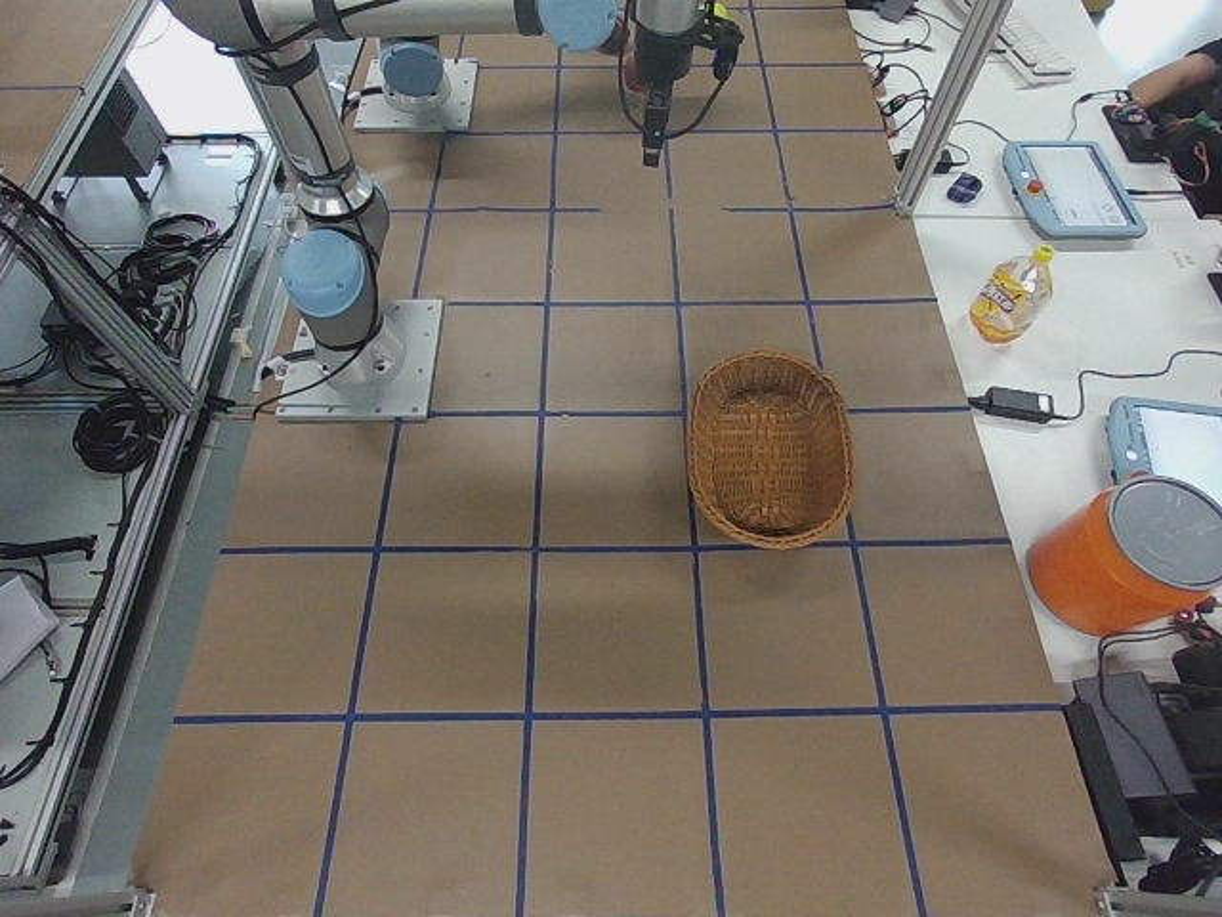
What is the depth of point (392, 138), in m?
1.523
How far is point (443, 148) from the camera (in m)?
1.507
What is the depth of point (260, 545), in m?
1.064
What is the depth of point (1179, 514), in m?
0.938
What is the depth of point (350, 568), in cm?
105.0
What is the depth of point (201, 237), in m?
2.292
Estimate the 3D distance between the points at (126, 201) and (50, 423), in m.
0.863
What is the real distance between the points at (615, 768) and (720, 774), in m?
0.136
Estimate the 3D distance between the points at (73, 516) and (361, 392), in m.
1.176
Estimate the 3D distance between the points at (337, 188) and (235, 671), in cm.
70.5
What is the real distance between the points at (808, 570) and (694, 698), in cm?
25.5
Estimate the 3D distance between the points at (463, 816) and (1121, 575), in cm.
90.9
